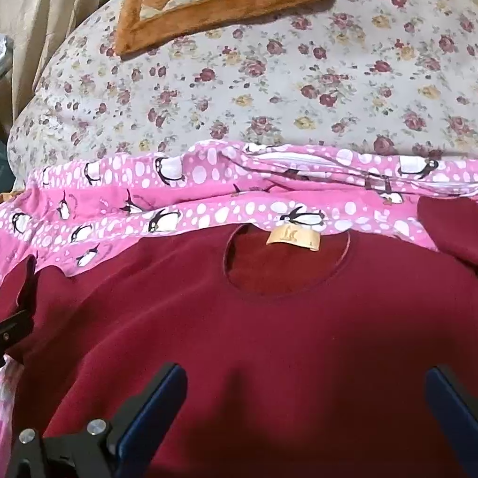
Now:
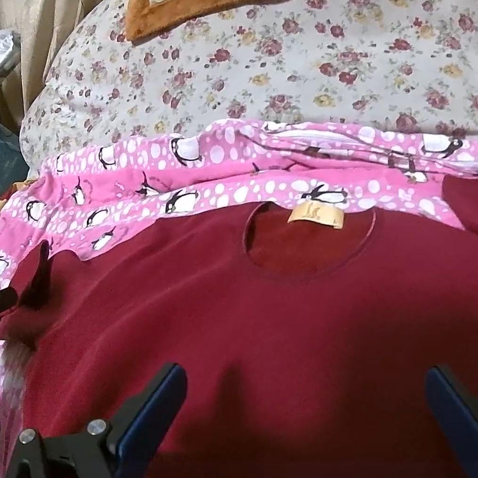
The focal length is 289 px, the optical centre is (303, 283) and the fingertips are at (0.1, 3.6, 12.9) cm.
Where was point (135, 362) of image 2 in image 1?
[125, 375]
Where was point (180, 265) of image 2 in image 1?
[164, 283]
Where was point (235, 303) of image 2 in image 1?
[216, 322]
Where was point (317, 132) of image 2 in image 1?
[297, 154]
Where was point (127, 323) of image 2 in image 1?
[114, 340]
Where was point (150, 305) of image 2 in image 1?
[135, 323]
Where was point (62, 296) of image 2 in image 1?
[49, 311]
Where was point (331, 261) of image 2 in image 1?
[308, 281]
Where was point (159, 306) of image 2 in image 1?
[144, 324]
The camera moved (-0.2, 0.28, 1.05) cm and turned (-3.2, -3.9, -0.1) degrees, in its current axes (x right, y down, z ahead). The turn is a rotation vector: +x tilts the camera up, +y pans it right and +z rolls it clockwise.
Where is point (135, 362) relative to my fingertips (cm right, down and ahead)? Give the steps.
Same point in image 1: (125, 375)
Lens distortion: too large to triangulate
Estimated depth ≈ 14.5 cm
Right of the camera ≈ -10.0 cm
Down from the camera ≈ 4.7 cm
From the fingertips = (right, down, depth) − fingertips = (-10.0, 4.7, 14.5) − (0.1, 3.6, 12.9) = (-10.1, 1.1, 1.6) cm
Between the fingers? no
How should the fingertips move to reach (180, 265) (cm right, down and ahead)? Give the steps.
Same point in image 1: (164, 283)
Lens distortion: too large to triangulate
Estimated depth ≈ 21.0 cm
Right of the camera ≈ -9.6 cm
Down from the camera ≈ -1.4 cm
From the fingertips = (right, down, depth) − fingertips = (-9.6, -1.4, 21.0) − (0.1, 3.6, 12.9) = (-9.7, -5.0, 8.1) cm
Between the fingers? no
